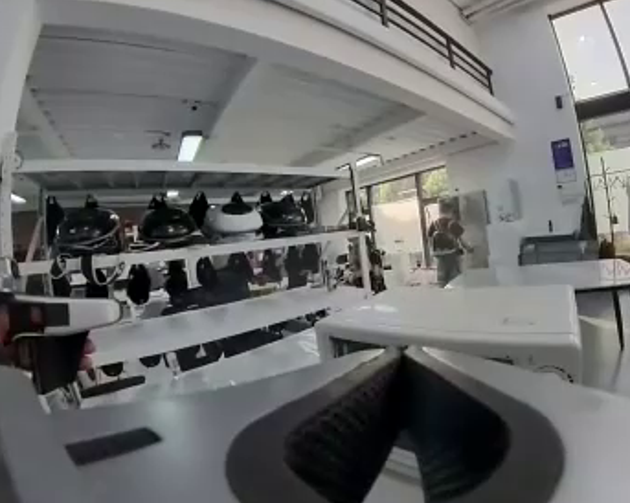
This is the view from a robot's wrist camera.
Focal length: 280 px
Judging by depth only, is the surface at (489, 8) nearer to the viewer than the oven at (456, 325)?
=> No
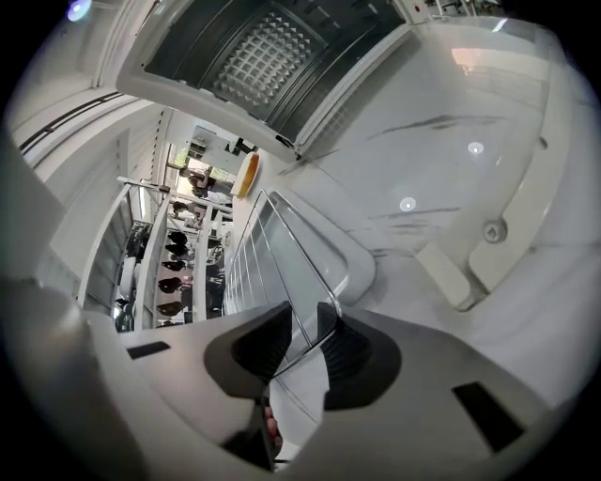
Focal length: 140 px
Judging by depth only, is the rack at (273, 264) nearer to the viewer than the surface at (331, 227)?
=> No
